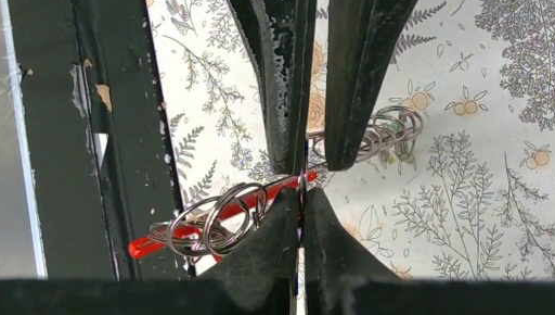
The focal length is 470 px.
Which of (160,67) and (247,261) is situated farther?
(160,67)

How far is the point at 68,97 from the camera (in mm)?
398

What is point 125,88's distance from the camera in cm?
39.1

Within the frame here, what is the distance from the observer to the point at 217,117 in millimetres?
374

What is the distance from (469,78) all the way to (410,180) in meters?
0.09

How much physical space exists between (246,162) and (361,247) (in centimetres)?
27.6

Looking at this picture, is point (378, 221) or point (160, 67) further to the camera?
point (160, 67)

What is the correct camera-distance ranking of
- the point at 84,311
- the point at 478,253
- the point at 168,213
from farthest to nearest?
the point at 168,213 > the point at 478,253 > the point at 84,311

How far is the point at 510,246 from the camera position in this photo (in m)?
0.33

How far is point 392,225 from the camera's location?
0.34m

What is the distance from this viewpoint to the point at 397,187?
0.34 meters

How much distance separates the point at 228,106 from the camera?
1.224 feet

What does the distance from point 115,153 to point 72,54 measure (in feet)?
0.30

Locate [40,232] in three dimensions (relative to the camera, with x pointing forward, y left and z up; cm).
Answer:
(39.8, 19.4, -6.2)

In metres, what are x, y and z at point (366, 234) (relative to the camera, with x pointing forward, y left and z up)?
(0.346, -0.066, -0.056)

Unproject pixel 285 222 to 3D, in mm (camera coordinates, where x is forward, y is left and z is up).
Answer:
(110, -2, -15)

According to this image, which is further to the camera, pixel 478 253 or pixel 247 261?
pixel 478 253

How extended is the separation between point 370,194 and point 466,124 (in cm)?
8.8

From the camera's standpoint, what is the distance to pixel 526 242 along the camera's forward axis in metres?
0.32

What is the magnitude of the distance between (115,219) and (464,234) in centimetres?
27.0

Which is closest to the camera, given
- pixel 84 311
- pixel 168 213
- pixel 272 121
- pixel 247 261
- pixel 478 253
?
pixel 84 311

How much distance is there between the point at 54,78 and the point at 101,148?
2.91 inches

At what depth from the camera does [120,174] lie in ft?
1.27
